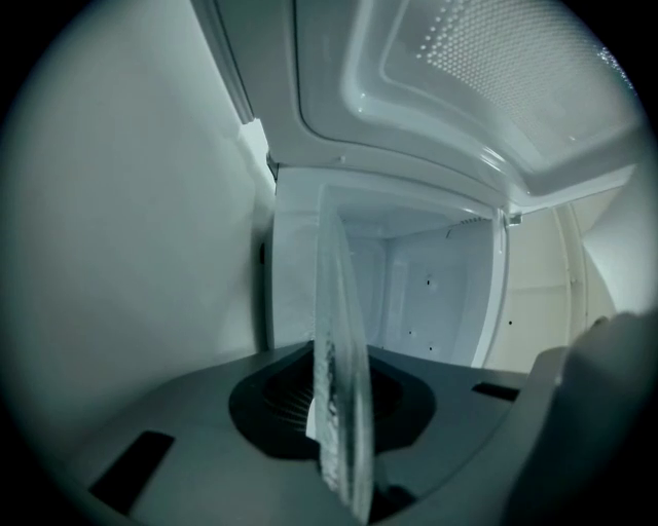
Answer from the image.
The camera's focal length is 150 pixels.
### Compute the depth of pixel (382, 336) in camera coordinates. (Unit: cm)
About 35.3 centimetres

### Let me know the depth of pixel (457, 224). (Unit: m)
About 0.159 metres

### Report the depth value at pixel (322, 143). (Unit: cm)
About 6.5 centimetres

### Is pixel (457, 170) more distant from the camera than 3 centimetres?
Yes

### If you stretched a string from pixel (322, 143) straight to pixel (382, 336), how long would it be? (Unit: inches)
About 15.7 inches

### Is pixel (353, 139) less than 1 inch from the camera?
No

